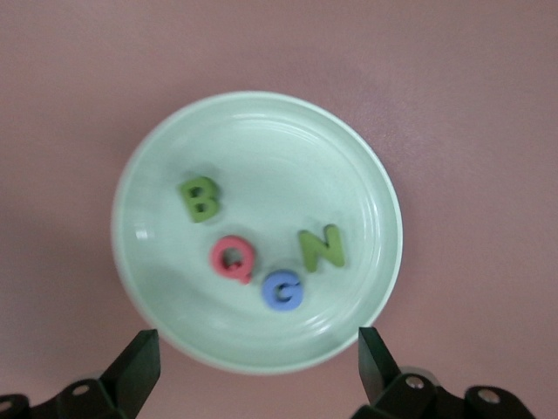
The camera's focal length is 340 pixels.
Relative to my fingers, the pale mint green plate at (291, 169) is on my right.
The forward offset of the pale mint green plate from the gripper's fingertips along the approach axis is 85 millimeters.
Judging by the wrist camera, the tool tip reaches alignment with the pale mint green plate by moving up.
